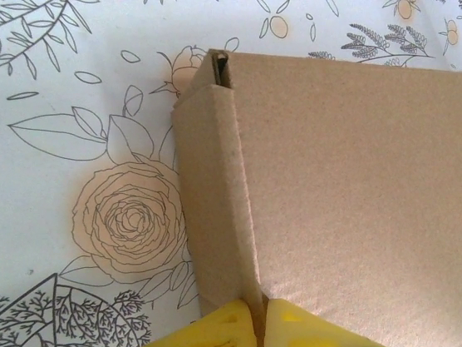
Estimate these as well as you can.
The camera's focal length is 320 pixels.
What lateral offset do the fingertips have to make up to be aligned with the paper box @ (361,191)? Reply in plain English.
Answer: 35 mm to the right or so.
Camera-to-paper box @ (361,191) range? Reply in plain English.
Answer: Its depth is about 114 mm.
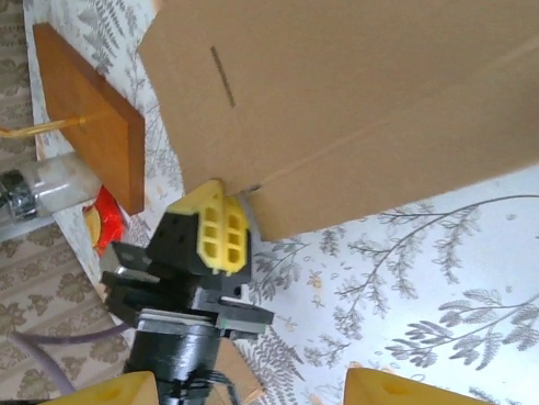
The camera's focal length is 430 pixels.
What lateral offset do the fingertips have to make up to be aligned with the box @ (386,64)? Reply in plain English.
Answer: 58 mm to the right or so.
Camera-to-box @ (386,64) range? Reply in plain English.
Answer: Its depth is about 176 mm.
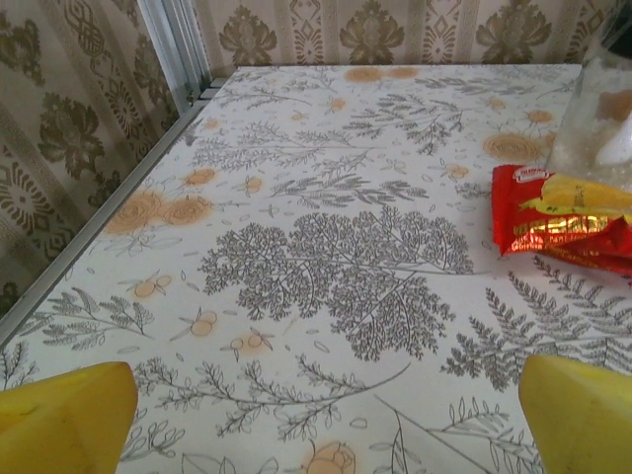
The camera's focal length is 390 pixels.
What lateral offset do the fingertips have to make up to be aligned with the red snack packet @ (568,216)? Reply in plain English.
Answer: 117 mm to the right or so.
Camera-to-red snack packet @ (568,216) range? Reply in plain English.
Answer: Its depth is about 183 mm.
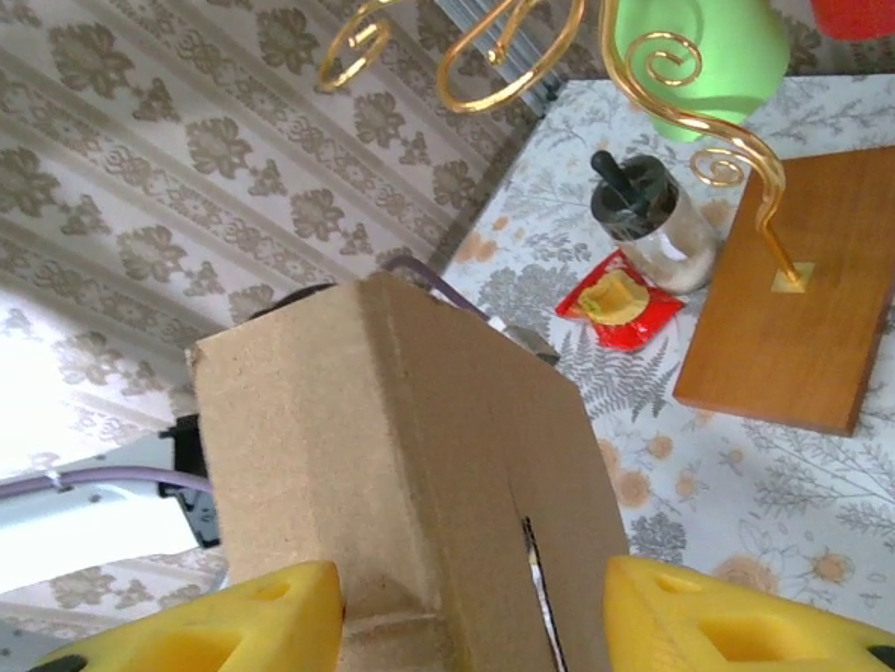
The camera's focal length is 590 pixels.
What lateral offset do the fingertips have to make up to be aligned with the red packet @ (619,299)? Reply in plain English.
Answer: 135 mm to the right or so.
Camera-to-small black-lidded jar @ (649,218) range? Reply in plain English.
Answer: Its depth is about 429 mm.
